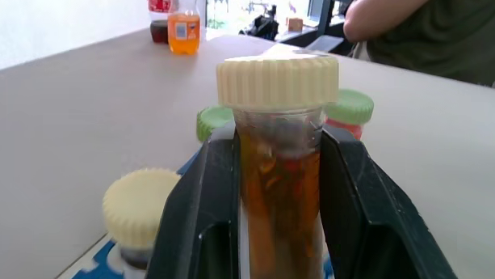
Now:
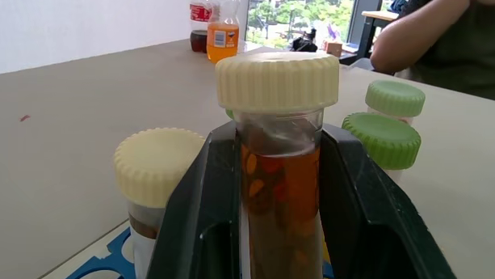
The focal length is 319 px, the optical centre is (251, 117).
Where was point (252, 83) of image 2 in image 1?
moved
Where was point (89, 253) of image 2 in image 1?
[76, 267]
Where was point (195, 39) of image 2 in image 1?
[155, 30]
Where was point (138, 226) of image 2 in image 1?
[126, 257]
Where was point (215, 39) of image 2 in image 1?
[176, 31]
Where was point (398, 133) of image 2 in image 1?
hidden
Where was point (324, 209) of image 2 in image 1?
on the gripper
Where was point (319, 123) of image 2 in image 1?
on the gripper
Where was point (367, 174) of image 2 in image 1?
on the gripper
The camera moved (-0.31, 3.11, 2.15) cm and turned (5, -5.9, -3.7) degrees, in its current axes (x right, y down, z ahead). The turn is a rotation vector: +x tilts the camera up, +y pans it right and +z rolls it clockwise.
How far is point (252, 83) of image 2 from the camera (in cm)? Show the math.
Match in image 1: it moved, so can't triangulate
Depth ≈ 7.2 cm
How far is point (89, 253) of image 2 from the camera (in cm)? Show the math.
Match in image 1: (76, 267)
Lens distortion: small
Corrected for the turn = (76, 267) rotated by (-5, 5.9, 3.7) degrees = (100, 283)
Parallax in y = 283 − 253 = 30 px
Pixels from centre = 283 − 117 = 166 px
Depth = (focal length × move down − pixels from centre × move ahead) ÷ parallax = (319 × 3.11 − 166 × 2.15) ÷ 30 = (992.09 − 356.9) ÷ 30 = 635.19 ÷ 30 = 21.2 cm
